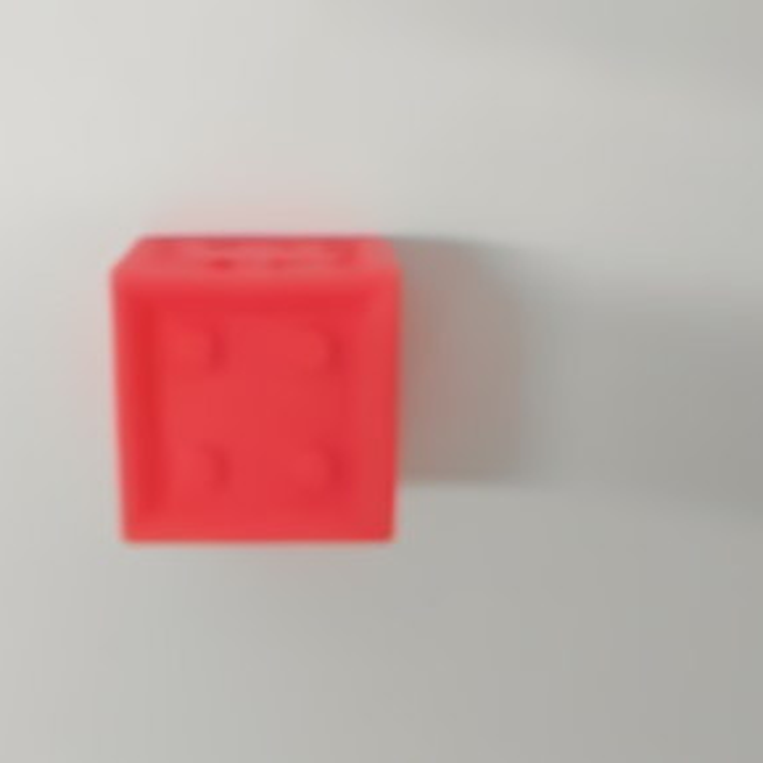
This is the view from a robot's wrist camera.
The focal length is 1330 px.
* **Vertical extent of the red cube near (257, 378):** 0.049 metres.
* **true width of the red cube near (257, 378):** 0.053 metres.
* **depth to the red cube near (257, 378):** 0.254 metres.
